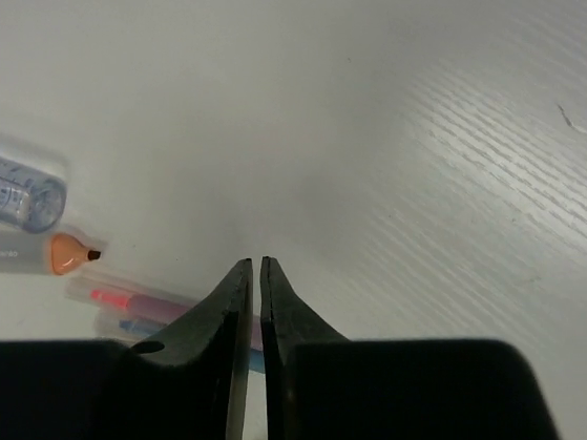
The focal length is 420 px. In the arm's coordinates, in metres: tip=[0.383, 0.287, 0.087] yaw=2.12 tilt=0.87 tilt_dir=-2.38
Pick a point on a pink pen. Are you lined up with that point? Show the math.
Pink pen: at (159, 310)
Spot straight below the gripper: (288, 249)
Offset right in the picture ~ -0.069 m
Offset up in the picture ~ -0.033 m
Picture right, in the arm's axes = (cos(yaw), sin(yaw)) = (cos(2.12), sin(2.12)) = (-0.522, 0.853)
Picture up, in the arm's axes = (-sin(yaw), cos(yaw)) = (-0.853, -0.522)
Move = offset right * picture right + offset up * picture up = -0.069 * (-0.522, 0.853) + (-0.033) * (-0.853, -0.522) = (0.064, -0.042) m
New position = tip + move = (0.383, 0.287) + (0.064, -0.042) = (0.447, 0.245) m
Length of the move = sqrt(0.064**2 + (-0.042)**2) = 0.077 m
Lined up (within 0.02 m)? 0.077 >= 0.02, so no
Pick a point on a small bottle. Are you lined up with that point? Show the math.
Small bottle: at (16, 194)
Spot straight below the gripper: (288, 249)
Offset right in the picture ~ -0.140 m
Offset up in the picture ~ 0.028 m
Picture right, in the arm's axes = (cos(yaw), sin(yaw)) = (cos(2.12), sin(2.12)) = (-0.522, 0.853)
Picture up, in the arm's axes = (-sin(yaw), cos(yaw)) = (-0.853, -0.522)
Move = offset right * picture right + offset up * picture up = -0.140 * (-0.522, 0.853) + 0.028 * (-0.853, -0.522) = (0.049, -0.134) m
New position = tip + move = (0.383, 0.287) + (0.049, -0.134) = (0.432, 0.153) m
Length of the move = sqrt(0.049**2 + (-0.134)**2) = 0.143 m
Lined up (within 0.02 m)? 0.143 >= 0.02, so no
